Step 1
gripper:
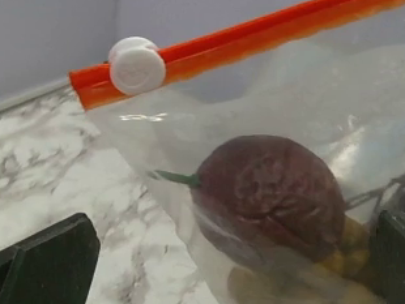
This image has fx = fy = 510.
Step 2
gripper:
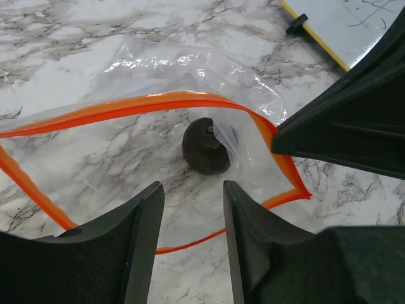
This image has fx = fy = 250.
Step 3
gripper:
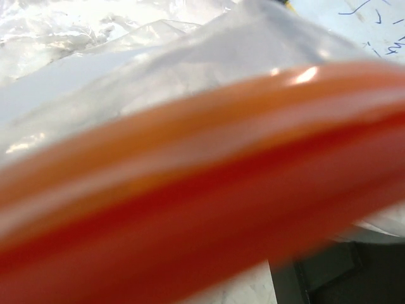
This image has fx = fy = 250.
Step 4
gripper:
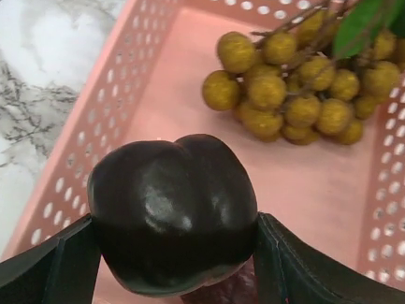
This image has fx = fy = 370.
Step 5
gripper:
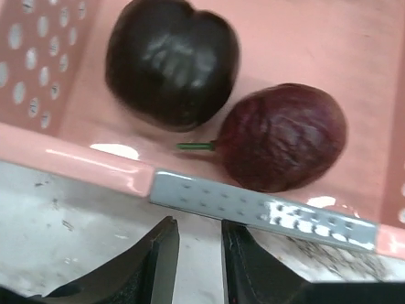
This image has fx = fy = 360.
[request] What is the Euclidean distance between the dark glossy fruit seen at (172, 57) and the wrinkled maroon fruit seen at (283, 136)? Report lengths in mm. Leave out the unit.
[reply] 58
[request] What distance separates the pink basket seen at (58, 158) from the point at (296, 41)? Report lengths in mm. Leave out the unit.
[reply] 171
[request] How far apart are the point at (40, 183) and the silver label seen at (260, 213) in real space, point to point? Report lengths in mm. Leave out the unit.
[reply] 127
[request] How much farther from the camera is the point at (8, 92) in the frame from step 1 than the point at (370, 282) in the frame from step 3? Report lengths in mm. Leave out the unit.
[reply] 696
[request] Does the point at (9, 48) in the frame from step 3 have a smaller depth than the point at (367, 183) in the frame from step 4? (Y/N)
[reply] Y.
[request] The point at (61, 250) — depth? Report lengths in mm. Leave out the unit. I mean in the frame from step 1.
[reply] 126
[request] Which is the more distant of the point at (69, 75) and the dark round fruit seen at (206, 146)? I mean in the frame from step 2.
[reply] point at (69, 75)
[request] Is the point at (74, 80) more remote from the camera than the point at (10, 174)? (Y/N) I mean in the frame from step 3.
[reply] Y.
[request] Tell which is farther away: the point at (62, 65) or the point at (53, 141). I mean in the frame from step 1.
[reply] point at (62, 65)
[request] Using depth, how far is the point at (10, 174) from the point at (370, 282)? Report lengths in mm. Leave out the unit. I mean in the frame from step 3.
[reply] 164
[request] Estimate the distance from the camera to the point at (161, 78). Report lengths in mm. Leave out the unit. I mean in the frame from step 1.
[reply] 158
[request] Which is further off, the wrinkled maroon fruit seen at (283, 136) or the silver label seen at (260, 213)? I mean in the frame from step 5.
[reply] wrinkled maroon fruit
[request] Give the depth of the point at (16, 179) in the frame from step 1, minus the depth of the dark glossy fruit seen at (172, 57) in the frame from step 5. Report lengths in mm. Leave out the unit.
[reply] 423
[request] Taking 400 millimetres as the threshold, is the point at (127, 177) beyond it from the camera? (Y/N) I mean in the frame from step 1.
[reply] Y.
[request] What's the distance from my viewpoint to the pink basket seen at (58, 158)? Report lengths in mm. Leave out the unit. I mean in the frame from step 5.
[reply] 111
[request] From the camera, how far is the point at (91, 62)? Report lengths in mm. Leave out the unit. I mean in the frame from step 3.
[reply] 190
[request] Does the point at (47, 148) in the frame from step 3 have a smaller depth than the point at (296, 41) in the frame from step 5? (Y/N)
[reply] Y.
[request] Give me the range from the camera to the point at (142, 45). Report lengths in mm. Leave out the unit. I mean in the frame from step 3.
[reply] 223
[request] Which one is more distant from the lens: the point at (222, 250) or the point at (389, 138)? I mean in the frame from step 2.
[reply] point at (222, 250)
